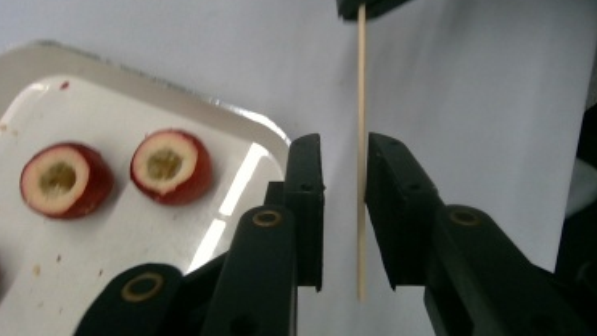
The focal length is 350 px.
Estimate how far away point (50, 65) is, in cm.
15.9
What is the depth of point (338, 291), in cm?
14.5
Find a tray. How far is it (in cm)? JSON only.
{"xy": [50, 95], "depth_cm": 16.2}
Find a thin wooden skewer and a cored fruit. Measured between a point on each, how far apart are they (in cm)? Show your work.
Thin wooden skewer: pixel (362, 10), depth ≈ 12.5 cm
Cored fruit: pixel (171, 168), depth ≈ 13.5 cm
Offset in the image plane ≈ 9.2 cm
Depth offset = 13.5 - 12.5 = 1.0 cm
Distance = √(offset in the image plane² + depth offset²) = √(9.2² + 1.0²) = 9.3 cm
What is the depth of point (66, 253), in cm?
14.3
